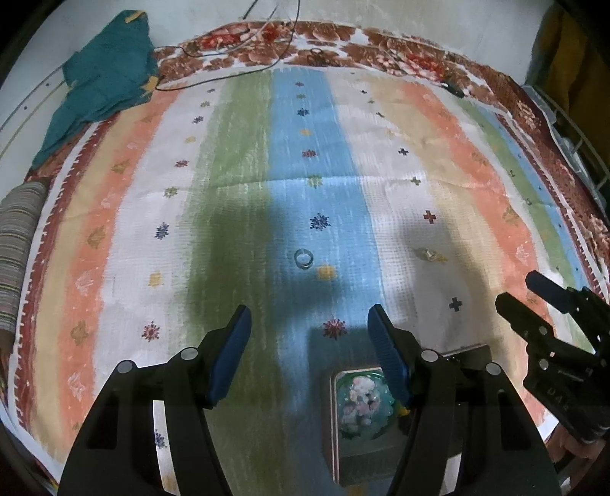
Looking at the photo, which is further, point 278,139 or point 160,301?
point 278,139

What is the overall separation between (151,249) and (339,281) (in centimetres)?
21.3

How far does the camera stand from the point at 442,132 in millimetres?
362

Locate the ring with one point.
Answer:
[304, 258]

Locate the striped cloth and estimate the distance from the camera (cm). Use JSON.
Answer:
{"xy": [243, 160], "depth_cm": 29.2}

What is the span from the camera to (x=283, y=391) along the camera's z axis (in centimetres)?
17.5

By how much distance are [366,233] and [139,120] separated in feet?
1.65

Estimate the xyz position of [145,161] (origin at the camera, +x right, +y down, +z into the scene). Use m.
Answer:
(-0.260, -0.143, 0.285)

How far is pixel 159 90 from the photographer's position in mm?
398

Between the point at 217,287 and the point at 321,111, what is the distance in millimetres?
331

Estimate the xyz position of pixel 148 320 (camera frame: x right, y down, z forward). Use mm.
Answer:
(-162, 70, 190)

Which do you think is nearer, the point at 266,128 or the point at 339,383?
the point at 339,383

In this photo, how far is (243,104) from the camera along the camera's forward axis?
1.164 ft

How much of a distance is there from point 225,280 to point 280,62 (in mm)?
568

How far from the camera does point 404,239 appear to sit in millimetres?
252

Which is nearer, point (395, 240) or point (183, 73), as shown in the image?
point (395, 240)

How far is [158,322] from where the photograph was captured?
0.19 m

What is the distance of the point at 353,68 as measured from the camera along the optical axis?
0.47m

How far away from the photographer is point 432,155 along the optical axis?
12.68 inches
